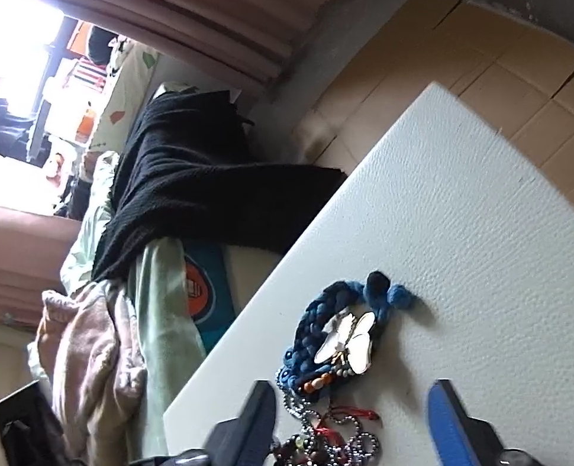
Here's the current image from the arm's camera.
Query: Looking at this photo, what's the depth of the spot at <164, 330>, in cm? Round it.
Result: Around 50cm.
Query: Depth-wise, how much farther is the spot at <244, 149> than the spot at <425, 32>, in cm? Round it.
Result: Around 24cm.
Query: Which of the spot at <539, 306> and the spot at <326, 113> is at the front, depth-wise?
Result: The spot at <539, 306>.
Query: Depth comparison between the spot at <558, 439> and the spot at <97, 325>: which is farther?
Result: The spot at <97, 325>.
